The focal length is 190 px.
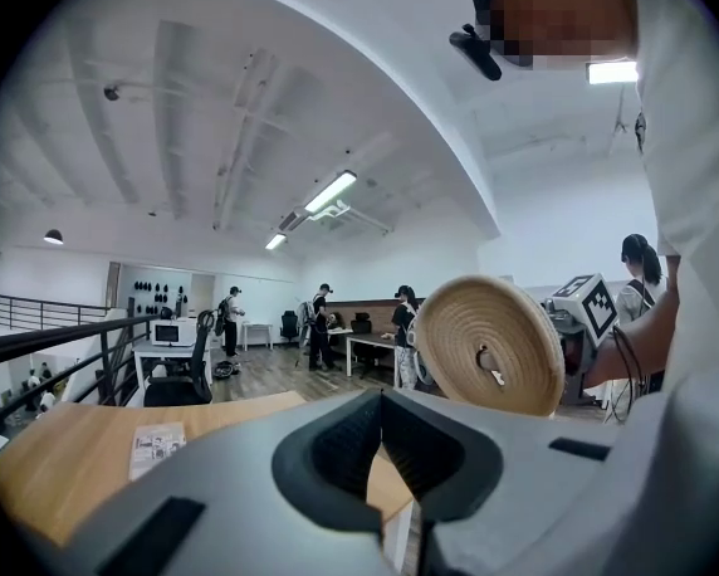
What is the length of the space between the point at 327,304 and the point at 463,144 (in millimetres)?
4615

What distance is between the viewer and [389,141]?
211.2 centimetres

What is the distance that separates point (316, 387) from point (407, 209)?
137.83 inches

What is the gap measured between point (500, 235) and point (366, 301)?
281.9cm

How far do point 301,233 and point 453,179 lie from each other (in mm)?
4453

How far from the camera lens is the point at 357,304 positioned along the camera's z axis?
14.090 ft

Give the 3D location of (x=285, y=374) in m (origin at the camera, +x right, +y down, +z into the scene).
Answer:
(-1.372, 1.567, 3.210)

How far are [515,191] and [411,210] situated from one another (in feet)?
5.907

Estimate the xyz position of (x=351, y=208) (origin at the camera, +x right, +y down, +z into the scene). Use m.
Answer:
(-0.139, -1.261, 2.889)

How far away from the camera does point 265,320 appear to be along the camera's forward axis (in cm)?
562.8

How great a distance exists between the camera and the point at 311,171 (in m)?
2.846

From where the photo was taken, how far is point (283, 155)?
8.216ft

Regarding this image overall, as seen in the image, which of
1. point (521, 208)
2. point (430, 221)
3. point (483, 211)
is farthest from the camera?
point (430, 221)

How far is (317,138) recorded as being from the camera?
2.205 metres

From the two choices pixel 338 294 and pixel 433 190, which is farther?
pixel 338 294

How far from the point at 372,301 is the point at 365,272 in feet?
2.140

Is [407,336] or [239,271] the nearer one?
[407,336]

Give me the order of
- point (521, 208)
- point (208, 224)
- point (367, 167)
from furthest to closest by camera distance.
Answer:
point (208, 224)
point (367, 167)
point (521, 208)

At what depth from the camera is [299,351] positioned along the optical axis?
506.0 cm

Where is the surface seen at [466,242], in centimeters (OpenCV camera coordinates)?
(160.7, -71.1, 256.9)

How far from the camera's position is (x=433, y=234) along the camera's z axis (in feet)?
9.875

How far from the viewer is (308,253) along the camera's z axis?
6.119 m
